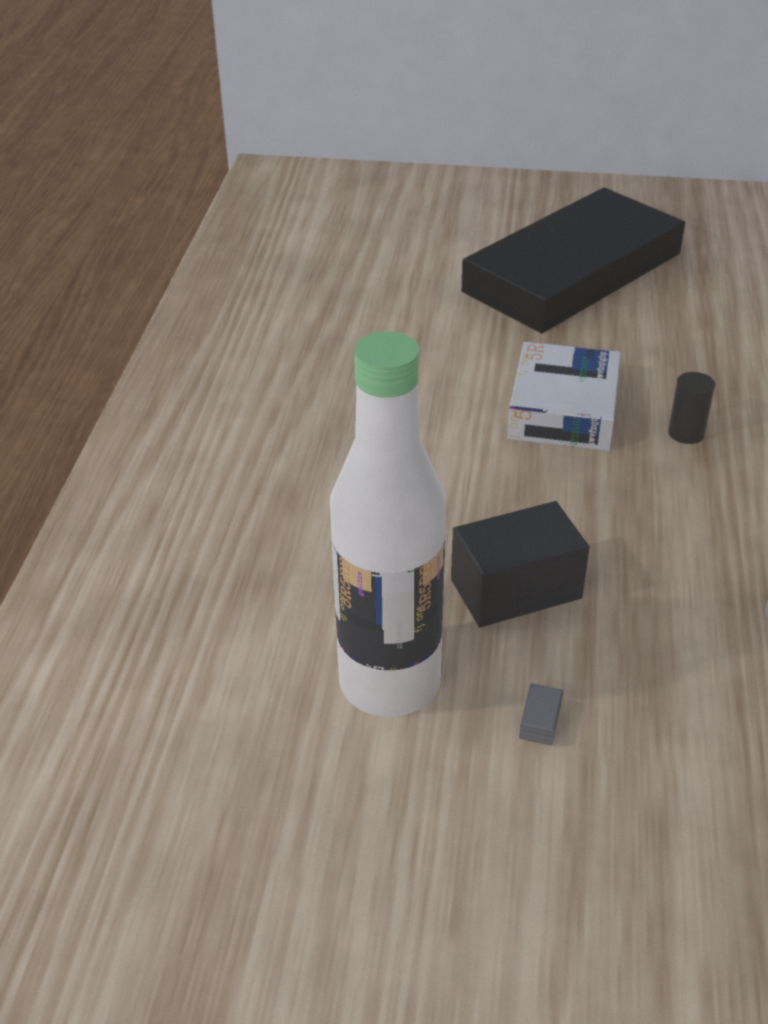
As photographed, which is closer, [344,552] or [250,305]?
[344,552]

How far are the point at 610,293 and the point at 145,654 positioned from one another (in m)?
0.53

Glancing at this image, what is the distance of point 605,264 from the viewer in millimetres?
1009

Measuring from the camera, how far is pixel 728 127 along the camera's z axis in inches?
45.60

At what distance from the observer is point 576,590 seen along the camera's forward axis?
2.484 feet

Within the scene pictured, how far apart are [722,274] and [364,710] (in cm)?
57.0

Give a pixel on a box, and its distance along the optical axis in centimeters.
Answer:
(564,396), 87.9 centimeters

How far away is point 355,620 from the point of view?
653mm

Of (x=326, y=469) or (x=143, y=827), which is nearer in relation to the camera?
(x=143, y=827)

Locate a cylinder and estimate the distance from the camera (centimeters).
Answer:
(691, 407), 86.1 centimeters

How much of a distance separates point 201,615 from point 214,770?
119mm

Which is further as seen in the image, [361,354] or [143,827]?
[143,827]

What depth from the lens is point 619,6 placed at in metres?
1.10

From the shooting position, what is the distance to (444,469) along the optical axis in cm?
86.3

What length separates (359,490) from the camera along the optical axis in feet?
1.97

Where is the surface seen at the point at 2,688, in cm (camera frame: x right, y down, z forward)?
(-22.4, 10.4, 71.6)

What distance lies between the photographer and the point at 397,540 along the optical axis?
23.88 inches

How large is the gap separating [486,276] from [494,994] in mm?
606

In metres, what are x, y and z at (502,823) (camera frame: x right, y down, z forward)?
(0.062, 0.164, 0.643)
